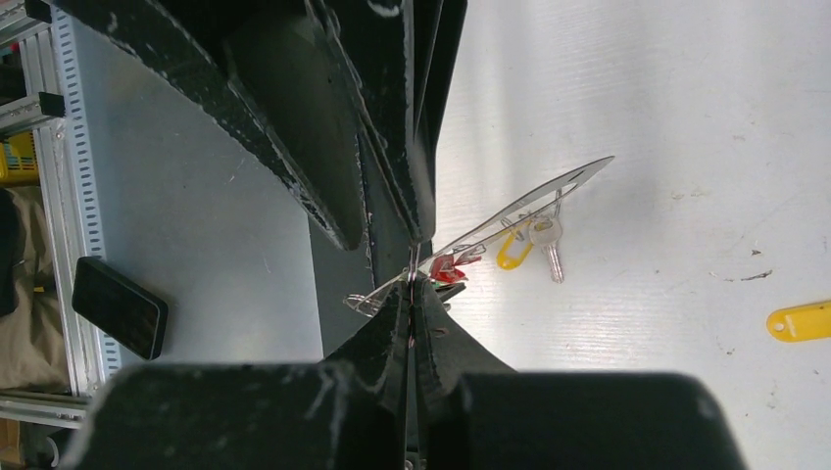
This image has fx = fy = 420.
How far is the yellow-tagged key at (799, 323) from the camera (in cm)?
28.0
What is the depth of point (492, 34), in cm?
33.6
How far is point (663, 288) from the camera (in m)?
0.30
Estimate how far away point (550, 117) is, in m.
0.33
